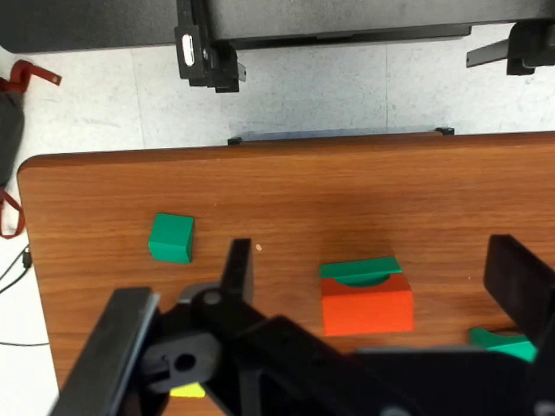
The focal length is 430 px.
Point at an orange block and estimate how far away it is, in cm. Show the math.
Position in the image: (372, 309)
Opposite edges: (322, 307), (412, 301)
Span in the image = sqrt((412 - 322)^2 + (307 - 301)^2) = 90 px
Real span: about 6.2 cm
Distance from the camera = focal length * real span / span in the image = 430 * 6.2 / 90 = 29.6 cm
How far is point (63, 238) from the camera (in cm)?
35.7
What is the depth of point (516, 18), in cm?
31.0
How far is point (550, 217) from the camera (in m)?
0.335
